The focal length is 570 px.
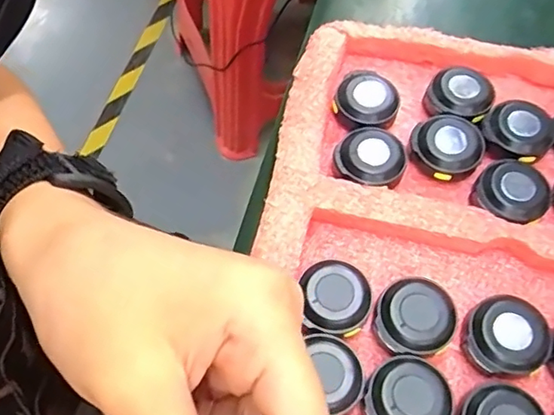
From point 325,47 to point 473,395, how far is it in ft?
0.554

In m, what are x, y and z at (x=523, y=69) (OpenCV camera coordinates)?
(0.118, -0.066, 0.278)

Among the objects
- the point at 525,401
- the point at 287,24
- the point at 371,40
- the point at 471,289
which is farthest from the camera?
the point at 287,24

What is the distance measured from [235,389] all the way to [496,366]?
104 mm

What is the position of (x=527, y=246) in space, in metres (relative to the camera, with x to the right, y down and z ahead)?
(0.100, 0.016, 0.231)

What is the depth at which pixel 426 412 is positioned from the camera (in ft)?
0.641

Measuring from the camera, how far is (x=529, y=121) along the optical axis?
0.836ft

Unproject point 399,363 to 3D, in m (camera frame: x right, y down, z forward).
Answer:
(0.044, 0.056, 0.204)

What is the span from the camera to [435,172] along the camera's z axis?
250 mm

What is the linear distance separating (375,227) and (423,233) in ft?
0.062

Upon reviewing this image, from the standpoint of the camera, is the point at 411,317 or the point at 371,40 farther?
the point at 371,40

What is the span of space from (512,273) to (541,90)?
0.103m

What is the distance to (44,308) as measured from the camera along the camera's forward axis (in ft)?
0.482

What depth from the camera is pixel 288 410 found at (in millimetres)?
134

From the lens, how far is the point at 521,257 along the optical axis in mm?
234

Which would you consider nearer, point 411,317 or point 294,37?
point 411,317

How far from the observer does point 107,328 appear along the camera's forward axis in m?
0.134

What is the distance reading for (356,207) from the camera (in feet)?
0.770

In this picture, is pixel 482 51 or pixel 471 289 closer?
pixel 471 289

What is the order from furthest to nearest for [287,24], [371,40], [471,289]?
[287,24] > [371,40] > [471,289]

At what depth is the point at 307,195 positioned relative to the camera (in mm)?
235

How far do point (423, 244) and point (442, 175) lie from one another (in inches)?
1.31
